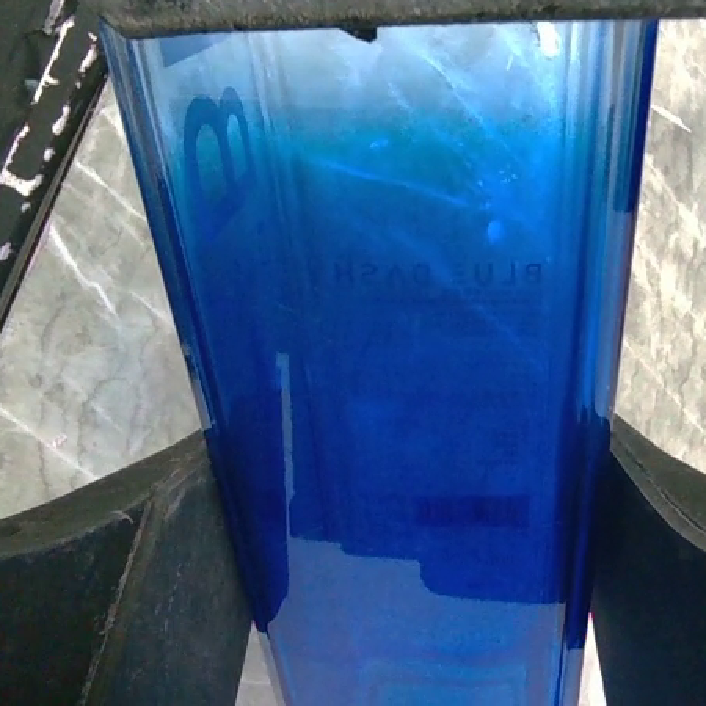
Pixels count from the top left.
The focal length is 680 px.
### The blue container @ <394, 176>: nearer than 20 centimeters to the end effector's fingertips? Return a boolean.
True

